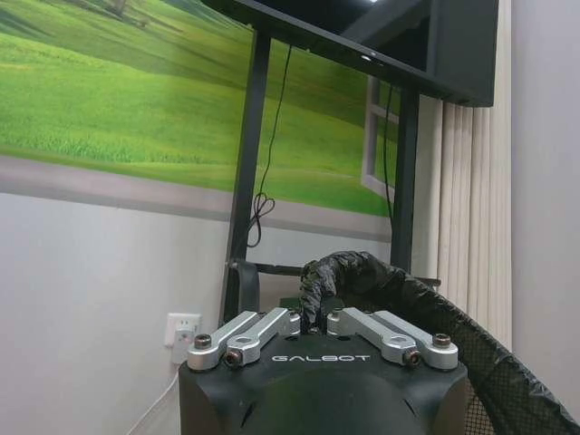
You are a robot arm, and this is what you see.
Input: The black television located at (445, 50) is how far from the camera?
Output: 104.3 cm
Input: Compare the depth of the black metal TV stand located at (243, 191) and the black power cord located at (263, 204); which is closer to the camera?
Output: The black metal TV stand
